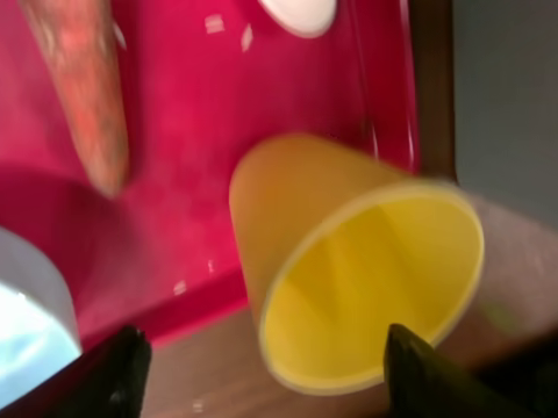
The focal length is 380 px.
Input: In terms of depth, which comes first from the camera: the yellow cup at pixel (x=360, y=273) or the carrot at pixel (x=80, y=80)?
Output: the carrot
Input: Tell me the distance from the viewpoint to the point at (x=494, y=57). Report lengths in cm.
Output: ~16.2 cm
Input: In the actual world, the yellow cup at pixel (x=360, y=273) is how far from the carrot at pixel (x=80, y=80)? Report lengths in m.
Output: ~0.121 m
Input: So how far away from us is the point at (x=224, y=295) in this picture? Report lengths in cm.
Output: ~18.9 cm
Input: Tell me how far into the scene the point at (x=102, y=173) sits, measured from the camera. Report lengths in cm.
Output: ~13.6 cm
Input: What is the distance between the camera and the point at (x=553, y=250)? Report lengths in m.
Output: ~0.290 m
